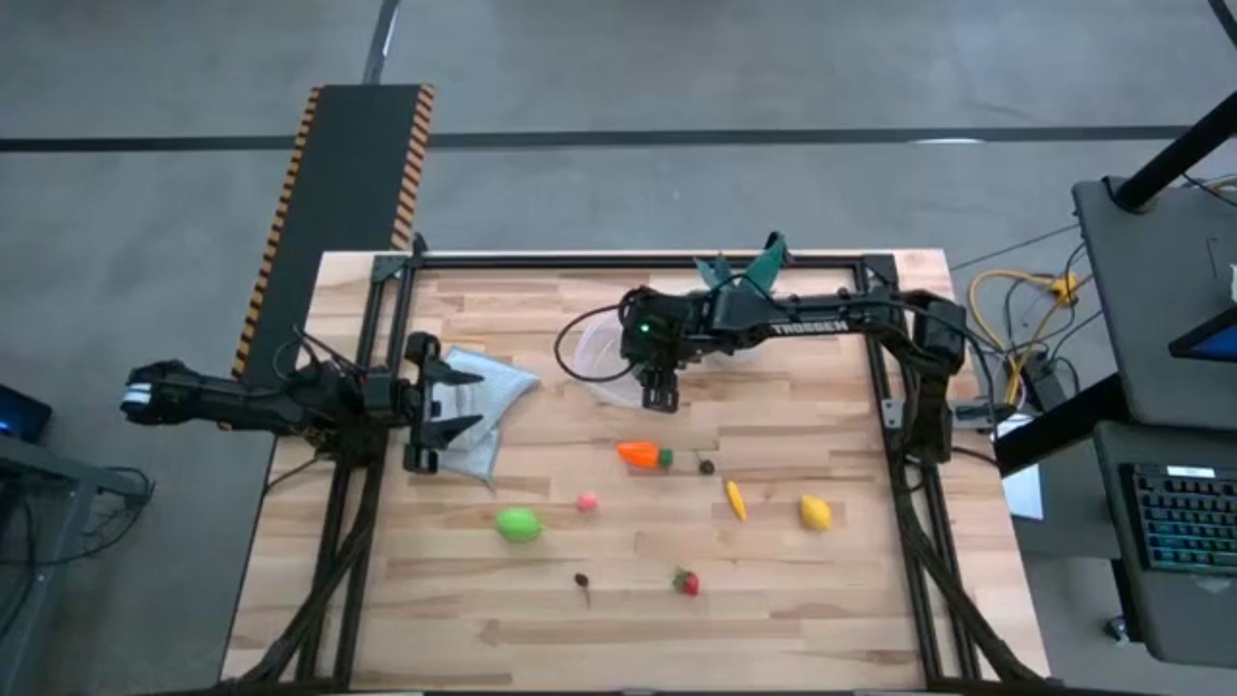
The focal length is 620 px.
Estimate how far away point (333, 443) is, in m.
0.899
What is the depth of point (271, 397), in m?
0.841
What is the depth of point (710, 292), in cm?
82.9
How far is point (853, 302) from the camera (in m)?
0.714
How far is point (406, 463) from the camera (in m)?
0.765
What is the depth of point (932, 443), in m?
0.904
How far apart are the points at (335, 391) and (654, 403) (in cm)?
43.3
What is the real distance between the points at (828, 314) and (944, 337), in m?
0.127
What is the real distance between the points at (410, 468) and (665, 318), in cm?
37.8
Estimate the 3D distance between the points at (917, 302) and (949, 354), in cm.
7.6
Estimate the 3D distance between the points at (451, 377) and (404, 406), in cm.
6.9
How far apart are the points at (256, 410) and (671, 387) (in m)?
0.580
